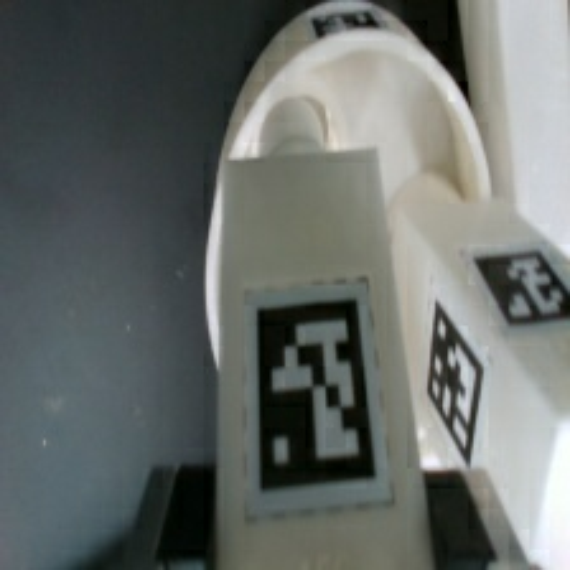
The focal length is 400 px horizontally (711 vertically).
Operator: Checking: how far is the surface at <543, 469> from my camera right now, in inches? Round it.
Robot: roughly 3 inches
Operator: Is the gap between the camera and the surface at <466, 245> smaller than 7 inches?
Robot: yep
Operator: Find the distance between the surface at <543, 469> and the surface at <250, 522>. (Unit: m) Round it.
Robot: roughly 0.06 metres
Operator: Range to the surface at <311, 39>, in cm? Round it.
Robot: roughly 12 centimetres
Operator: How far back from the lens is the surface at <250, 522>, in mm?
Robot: roughly 64 millimetres
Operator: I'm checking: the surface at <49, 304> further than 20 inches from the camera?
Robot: nope
